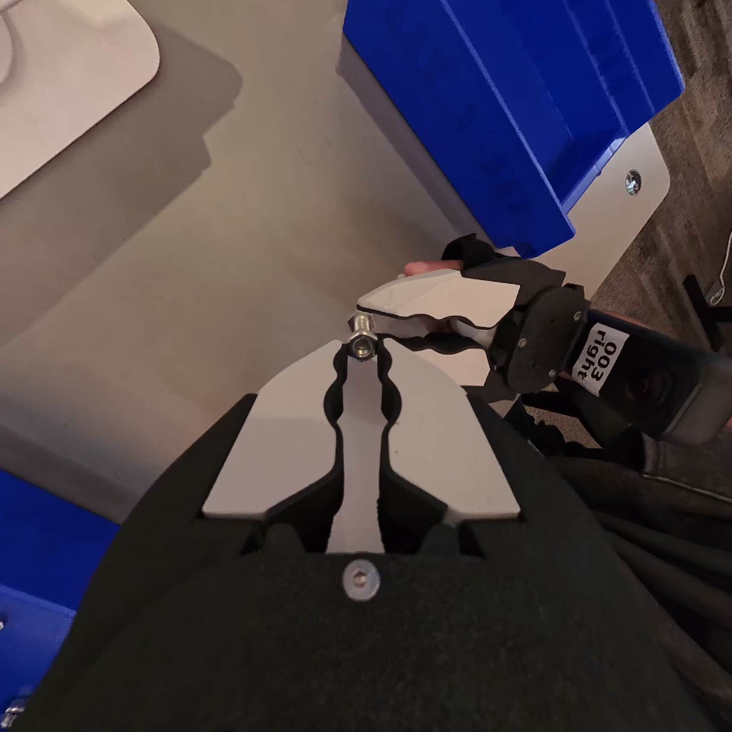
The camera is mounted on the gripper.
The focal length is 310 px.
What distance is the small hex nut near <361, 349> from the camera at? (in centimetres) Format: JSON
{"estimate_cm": 14.2}
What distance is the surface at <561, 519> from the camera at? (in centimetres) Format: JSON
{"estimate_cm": 6.1}
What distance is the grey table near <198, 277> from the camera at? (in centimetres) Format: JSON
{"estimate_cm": 26.5}
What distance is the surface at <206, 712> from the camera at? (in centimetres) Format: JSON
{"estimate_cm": 3.7}
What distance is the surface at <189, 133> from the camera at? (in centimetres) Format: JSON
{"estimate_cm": 25.2}
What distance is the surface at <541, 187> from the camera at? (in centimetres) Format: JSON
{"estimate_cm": 26.8}
